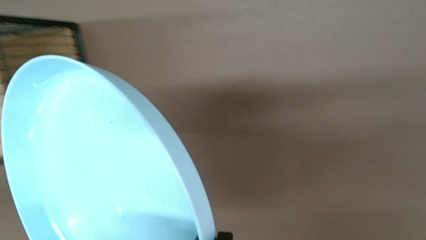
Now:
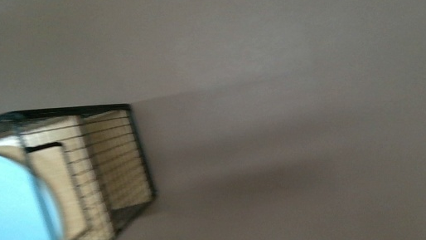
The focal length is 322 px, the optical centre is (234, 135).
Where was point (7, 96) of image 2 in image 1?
out of view
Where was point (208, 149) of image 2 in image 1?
[147, 83]
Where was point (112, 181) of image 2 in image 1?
hidden
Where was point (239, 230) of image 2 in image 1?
hidden
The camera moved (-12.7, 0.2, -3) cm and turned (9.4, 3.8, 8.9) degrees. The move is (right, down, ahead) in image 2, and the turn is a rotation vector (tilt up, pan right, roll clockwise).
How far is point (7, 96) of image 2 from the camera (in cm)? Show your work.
Same point in image 1: out of view, so can't triangulate
Depth ≈ 52.1 cm
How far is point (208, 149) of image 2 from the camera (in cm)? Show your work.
Same point in image 1: (147, 83)
Lens distortion: small
Without the rotation = (147, 83) rotated by (-9.4, -3.8, -8.9) degrees = (122, 151)
Disparity in x = 122 − 208 = -86 px
Pixels from centre = 122 − 234 = -112 px
Depth = (focal length × move right − pixels from centre × move ahead) ÷ disparity = (322 × (-12.7) − (-112) × (-3)) ÷ (-86) = (-4089.4 − 336) ÷ (-86) = -4425.4 ÷ (-86) = 51.5 cm
